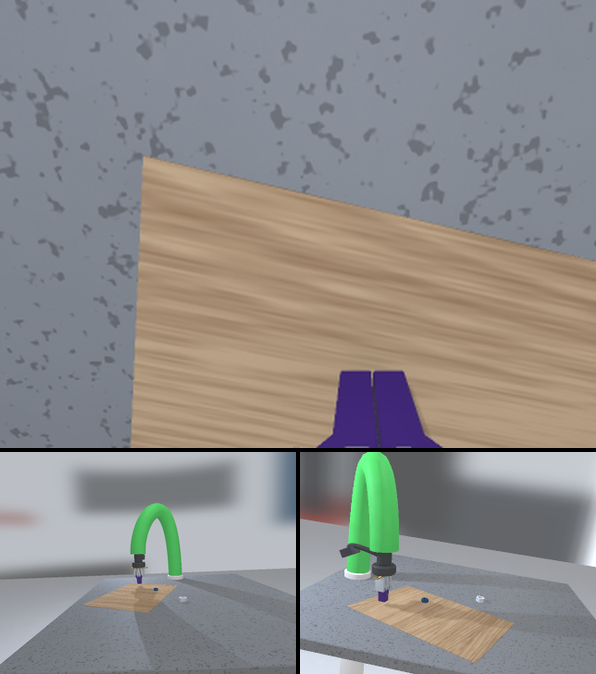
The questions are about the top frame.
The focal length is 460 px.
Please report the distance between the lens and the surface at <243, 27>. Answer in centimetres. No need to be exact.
12 centimetres
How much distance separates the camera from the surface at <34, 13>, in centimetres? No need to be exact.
12 centimetres
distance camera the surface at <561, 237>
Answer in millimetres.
132 millimetres
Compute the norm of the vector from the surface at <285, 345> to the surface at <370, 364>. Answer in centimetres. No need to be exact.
3 centimetres
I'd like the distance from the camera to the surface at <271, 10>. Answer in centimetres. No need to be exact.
12 centimetres
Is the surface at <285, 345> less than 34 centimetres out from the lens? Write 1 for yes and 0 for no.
1
